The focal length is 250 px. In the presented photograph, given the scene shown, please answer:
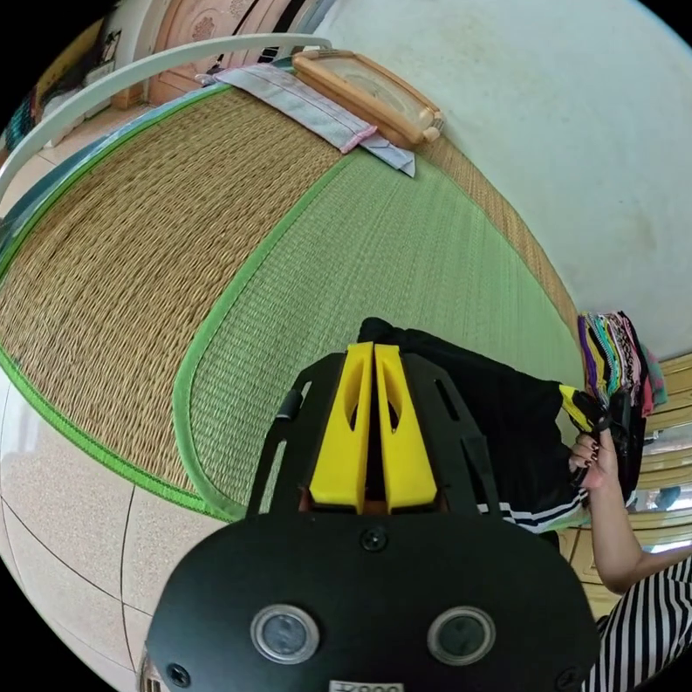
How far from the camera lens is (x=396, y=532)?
0.149 feet

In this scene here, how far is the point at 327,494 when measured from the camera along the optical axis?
0.061 m

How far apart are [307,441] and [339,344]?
164 mm

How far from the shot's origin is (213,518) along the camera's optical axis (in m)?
0.146

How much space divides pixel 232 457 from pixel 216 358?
78 mm

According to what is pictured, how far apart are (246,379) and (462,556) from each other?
18.6cm

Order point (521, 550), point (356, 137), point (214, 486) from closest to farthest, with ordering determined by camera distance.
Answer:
point (521, 550), point (214, 486), point (356, 137)

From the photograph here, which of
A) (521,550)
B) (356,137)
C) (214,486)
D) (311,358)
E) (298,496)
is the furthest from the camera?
(356,137)

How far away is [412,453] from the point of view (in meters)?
0.069

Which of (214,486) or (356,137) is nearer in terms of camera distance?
(214,486)

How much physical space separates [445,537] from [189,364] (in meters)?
0.197

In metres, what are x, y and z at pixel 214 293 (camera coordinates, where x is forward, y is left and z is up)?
(0.195, 0.114, 0.045)

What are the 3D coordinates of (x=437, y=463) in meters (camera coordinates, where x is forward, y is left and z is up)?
(0.065, -0.027, -0.035)

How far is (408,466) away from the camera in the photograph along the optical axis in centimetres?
6.5

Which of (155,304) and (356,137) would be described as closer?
(155,304)

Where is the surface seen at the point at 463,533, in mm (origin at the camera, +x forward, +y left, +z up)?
(42, -26, -44)

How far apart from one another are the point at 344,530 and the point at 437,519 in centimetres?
2.2

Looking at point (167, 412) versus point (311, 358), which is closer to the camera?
point (167, 412)

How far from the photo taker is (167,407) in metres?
0.157

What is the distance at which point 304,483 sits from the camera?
0.209 feet

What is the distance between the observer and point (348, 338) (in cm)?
24.3

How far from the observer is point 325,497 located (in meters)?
0.061

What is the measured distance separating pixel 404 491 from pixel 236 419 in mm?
157
